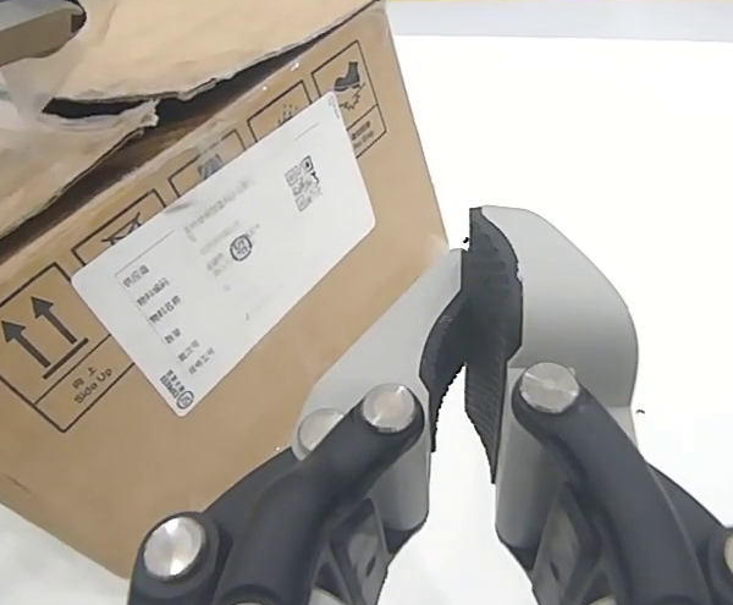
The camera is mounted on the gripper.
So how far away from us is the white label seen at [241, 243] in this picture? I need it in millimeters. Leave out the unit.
250
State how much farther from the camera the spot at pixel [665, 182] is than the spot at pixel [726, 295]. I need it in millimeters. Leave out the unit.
71
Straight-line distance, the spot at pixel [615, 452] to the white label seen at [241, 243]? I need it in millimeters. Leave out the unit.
197
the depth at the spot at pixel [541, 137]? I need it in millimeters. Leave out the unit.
436
